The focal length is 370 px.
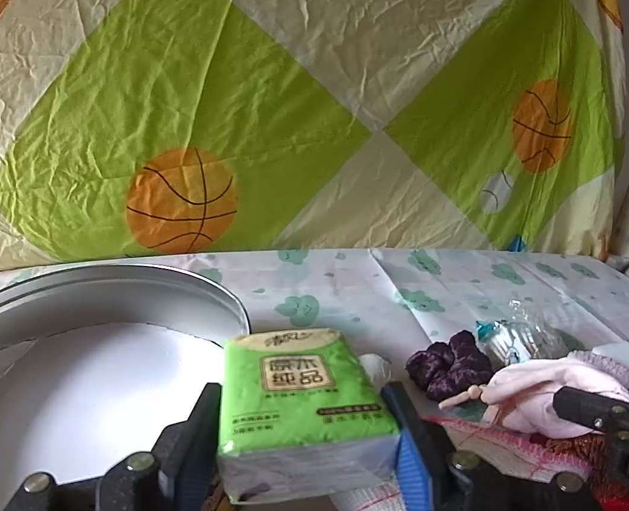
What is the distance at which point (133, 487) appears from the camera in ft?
0.189

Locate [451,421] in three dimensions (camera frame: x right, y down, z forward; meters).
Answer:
(0.083, 0.097, 0.191)

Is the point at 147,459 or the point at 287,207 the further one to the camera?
the point at 287,207

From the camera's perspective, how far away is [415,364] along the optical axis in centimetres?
24.3

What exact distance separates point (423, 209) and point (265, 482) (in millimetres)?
484

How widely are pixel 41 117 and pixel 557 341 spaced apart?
0.605m

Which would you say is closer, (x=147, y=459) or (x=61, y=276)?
(x=147, y=459)

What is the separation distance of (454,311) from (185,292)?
25.9 centimetres

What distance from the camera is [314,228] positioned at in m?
0.500

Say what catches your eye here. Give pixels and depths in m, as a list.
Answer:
- green tissue pack [305,404]: 0.095 m

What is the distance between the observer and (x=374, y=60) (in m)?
0.406

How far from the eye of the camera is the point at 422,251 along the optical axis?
51.2cm

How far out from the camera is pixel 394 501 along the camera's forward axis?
0.125 m

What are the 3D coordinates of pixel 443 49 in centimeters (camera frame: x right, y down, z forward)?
(17.1, -27.7, 40.9)

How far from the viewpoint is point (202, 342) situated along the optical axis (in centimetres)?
27.5

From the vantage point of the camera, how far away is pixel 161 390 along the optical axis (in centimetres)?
22.3

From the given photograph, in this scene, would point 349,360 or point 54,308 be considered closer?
point 349,360

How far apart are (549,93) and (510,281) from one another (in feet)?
1.056
